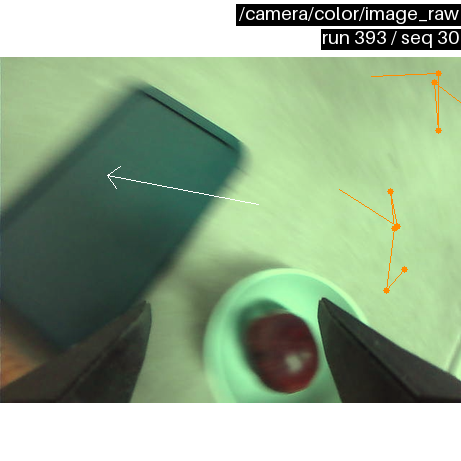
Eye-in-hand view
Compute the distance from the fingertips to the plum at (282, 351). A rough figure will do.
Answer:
13cm
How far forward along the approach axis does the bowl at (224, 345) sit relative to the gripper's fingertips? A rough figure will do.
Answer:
13cm
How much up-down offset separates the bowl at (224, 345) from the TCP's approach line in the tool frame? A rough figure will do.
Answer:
12cm down
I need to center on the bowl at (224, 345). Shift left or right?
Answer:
Left
